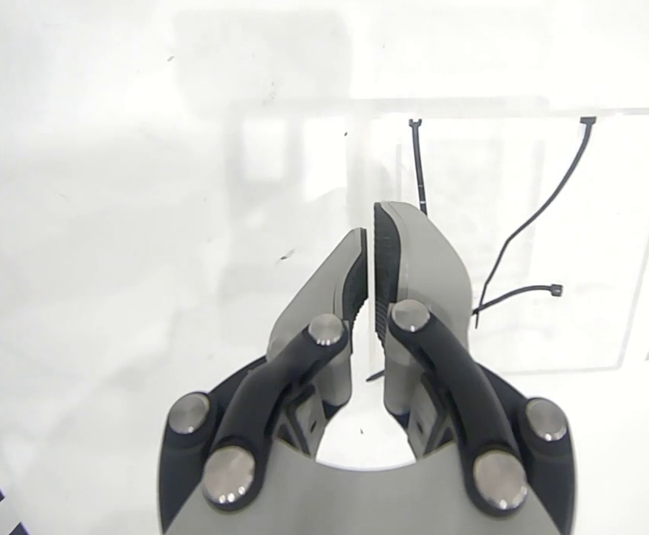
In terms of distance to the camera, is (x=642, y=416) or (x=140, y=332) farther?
(x=642, y=416)

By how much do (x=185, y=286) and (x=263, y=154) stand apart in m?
0.077

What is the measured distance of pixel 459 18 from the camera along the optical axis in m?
0.136

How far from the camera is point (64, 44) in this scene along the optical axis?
142 mm

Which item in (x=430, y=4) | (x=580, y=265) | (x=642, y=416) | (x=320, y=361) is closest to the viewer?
(x=320, y=361)

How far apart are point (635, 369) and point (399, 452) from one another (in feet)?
0.503

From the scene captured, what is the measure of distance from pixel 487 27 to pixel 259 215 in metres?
0.128

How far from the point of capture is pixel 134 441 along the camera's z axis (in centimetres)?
22.8

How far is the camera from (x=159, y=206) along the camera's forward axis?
0.559 ft

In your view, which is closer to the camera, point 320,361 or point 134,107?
point 320,361

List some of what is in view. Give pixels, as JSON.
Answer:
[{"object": "short tie", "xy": [520, 290]}]

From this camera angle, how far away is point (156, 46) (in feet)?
0.467

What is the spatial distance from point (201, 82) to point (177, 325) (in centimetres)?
11.9

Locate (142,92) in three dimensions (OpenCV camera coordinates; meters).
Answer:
(-0.075, -0.073, 0.150)

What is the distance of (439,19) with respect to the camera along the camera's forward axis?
136mm

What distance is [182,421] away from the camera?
0.242 ft

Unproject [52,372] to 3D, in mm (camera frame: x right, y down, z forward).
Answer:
(-145, 57, 207)

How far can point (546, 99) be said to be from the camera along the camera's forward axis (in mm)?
148
